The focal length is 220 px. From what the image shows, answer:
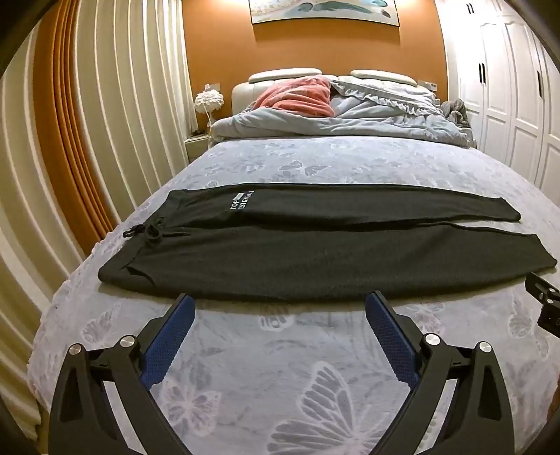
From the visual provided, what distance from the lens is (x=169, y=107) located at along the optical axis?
138.1 cm

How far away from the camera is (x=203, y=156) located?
916mm

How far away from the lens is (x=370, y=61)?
4.563 ft

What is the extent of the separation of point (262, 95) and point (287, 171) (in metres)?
1.077

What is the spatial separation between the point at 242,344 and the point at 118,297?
0.738 ft

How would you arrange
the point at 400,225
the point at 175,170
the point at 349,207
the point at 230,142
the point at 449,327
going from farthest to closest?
the point at 175,170
the point at 230,142
the point at 349,207
the point at 400,225
the point at 449,327

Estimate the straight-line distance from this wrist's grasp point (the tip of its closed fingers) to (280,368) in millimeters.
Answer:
105

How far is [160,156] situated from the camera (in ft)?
4.579

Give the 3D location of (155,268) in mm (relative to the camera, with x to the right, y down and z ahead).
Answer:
(-193, 51, 293)

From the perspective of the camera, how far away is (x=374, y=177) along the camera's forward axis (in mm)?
518

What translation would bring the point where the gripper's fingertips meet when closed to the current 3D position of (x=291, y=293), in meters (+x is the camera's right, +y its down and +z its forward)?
(0.013, 0.032, 0.118)

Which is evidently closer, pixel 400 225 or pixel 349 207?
pixel 400 225

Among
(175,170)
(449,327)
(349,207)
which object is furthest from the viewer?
(175,170)

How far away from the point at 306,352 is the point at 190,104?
2.330 meters

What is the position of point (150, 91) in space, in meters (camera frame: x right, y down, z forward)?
(-0.975, -1.079, 1.135)

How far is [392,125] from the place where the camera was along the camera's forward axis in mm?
1056

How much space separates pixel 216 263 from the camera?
0.300 meters

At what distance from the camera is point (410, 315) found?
0.670 feet

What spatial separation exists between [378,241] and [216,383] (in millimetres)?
286

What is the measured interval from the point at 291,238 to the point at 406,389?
0.853 ft

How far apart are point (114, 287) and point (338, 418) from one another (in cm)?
37.0

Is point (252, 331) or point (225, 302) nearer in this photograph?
point (252, 331)

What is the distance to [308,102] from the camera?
3.521 ft

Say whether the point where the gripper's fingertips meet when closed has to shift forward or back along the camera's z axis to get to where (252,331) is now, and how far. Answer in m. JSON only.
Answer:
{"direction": "forward", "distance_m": 0.086}

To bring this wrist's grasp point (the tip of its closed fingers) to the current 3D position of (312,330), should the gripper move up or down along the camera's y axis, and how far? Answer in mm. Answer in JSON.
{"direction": "down", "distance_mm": 65}

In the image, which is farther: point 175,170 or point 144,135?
point 175,170

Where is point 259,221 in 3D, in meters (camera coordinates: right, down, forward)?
(-0.037, -0.026, 0.376)
